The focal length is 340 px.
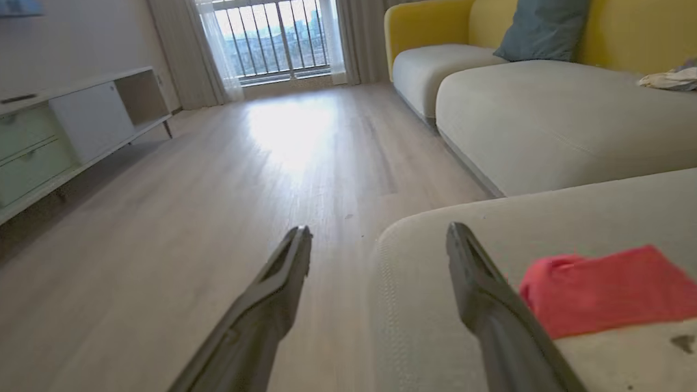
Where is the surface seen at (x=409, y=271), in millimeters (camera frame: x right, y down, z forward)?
(73, 91, 406)

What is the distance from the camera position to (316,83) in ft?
10.889

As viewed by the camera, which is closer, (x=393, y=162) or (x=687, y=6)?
(x=687, y=6)

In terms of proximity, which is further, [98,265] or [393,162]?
[393,162]

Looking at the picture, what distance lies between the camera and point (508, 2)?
171.2 cm

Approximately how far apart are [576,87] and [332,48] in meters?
2.781

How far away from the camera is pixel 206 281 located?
100.2 cm

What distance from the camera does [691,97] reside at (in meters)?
0.683

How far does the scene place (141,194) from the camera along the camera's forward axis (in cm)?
163.8

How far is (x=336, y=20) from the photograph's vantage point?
10.428 feet

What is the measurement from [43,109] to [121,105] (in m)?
0.466

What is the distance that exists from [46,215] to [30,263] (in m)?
0.446

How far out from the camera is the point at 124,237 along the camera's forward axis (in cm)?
130.5

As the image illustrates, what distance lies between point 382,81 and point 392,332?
3.079 metres

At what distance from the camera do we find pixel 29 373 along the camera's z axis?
2.699ft

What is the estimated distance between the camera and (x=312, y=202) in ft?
4.256

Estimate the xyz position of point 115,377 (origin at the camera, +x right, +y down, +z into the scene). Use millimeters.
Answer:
(-499, 389, 771)

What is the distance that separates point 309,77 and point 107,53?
62.76 inches

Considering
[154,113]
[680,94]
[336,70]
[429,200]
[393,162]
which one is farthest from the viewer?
[336,70]

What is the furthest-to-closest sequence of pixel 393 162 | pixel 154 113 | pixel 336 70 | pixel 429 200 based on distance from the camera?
1. pixel 336 70
2. pixel 154 113
3. pixel 393 162
4. pixel 429 200

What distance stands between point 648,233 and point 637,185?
0.407ft

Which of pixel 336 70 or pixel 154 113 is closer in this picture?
pixel 154 113

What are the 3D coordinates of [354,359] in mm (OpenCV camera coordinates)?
(14, 335, 711)
